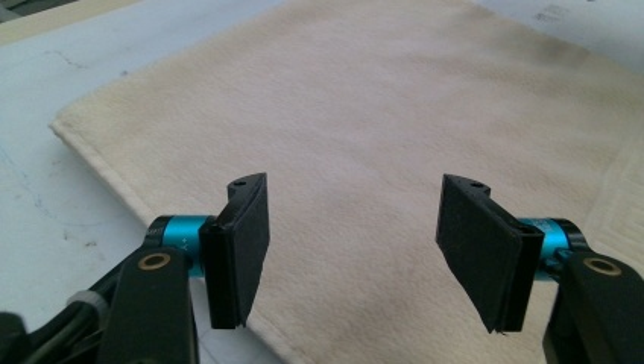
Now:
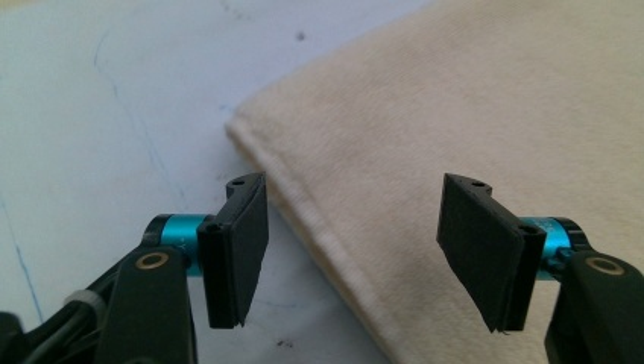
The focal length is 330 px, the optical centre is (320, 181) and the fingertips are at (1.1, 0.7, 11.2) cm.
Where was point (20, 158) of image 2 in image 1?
out of view
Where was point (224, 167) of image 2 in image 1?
[56, 158]
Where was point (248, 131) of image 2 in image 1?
[69, 130]
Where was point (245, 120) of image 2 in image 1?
[65, 121]
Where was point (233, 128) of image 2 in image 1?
[56, 127]
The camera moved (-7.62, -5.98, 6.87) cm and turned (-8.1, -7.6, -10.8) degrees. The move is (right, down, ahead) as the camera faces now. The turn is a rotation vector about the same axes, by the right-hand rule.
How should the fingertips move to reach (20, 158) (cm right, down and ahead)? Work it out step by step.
In image 1: out of view, so can't triangulate
Depth by eye ≈ 12.8 cm
Right of the camera ≈ -11.8 cm
Down from the camera ≈ -0.9 cm
Offset = (right, down, depth) − fingertips = (-11.8, -0.9, 12.8) − (1.1, 0.7, 11.2) = (-12.9, -1.6, 1.6) cm
Is that point where the fingertips would close? no
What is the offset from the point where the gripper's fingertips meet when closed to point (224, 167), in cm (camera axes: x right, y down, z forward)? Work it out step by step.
In image 1: (56, 158)
Lens distortion: small
Without the rotation = (56, 158) rotated by (8.1, 7.6, 10.8) degrees = (127, 72)
Shift in x = 127 − 224 = -97 px
Pixels from centre = 127 − 320 = -193 px
Depth = (focal length × move right − pixels from centre × move ahead) / shift = (330 × (-7.62) − (-193) × 6.87) / (-97) = (-2514.6 − (-1325.91)) / (-97) = -1188.69 / (-97) = 12.3 cm
Right of the camera = (x − centre x) × depth / focal length = (224 − 320) × 12.3 / 330 = -3.6 cm
Down from the camera = (y − centre y) × depth / focal length = (167 − 181) × 12.3 / 330 = -0.5 cm
Offset = (right, down, depth) − fingertips = (-3.6, -0.5, 12.3) − (1.1, 0.7, 11.2) = (-4.7, -1.2, 1.1) cm
Is that point where the fingertips would close? maybe
